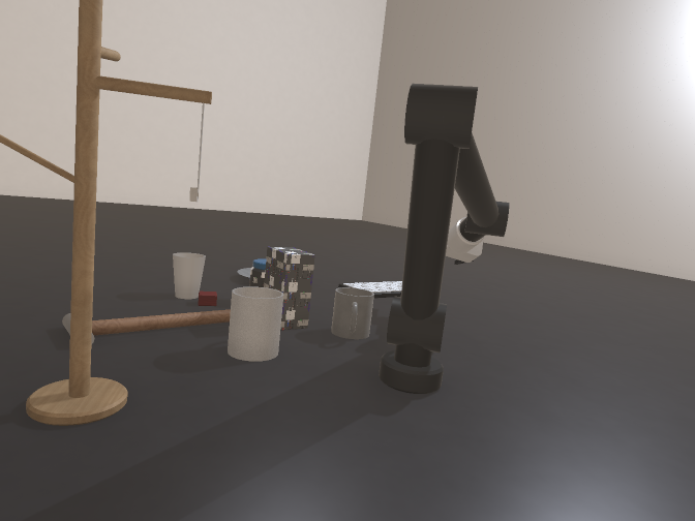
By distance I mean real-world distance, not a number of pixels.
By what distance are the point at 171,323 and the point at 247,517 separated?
20.62 inches

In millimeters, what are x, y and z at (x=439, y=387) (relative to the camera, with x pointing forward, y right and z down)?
(713, 139, 192)

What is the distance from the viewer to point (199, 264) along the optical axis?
3.542 feet

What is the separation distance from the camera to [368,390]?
2.266 feet

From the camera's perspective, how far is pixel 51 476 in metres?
0.42

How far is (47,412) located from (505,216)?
83.9 centimetres

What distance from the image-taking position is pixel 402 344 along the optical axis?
0.71m

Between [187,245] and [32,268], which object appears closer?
[32,268]

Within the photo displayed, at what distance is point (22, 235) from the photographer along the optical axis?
1.73 metres

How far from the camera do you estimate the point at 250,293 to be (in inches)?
32.03

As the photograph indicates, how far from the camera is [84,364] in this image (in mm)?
540

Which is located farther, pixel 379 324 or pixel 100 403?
pixel 379 324

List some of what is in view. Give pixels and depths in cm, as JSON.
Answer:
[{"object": "box", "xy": [292, 281], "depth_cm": 92.4}, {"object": "mug", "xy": [254, 324], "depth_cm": 74.3}, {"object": "cup", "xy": [187, 274], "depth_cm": 107.1}]

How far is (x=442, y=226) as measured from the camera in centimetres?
63.4

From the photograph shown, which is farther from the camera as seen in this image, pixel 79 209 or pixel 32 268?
pixel 32 268

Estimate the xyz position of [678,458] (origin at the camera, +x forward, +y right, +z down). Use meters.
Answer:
(0.590, 0.414, 0.247)

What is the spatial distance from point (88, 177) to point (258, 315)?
12.79 inches

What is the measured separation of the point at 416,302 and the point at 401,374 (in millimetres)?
110
